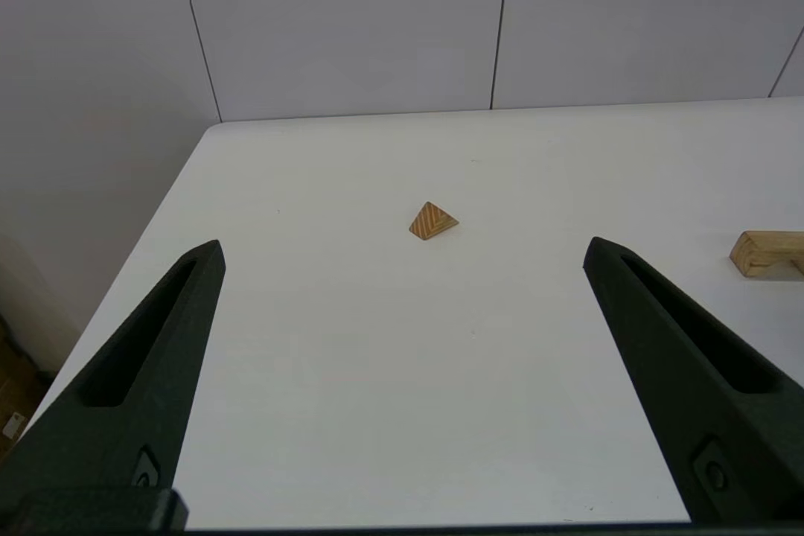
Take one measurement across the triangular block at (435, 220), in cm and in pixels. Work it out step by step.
Actual span ≈ 3.8 cm
Edge pixels: (423, 240), (443, 209)
Apparent span = √((443 - 423)² + (240 - 209)²) = 37 px
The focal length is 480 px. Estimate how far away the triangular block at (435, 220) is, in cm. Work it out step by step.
Depth = focal length · actual span / apparent span = 480 · 3.8 / 37 = 49.3 cm
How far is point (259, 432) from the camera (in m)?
0.316
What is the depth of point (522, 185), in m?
0.539
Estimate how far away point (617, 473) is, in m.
0.286
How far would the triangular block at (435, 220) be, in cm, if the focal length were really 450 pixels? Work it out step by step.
Depth = focal length · actual span / apparent span = 450 · 3.8 / 37 = 46.2 cm
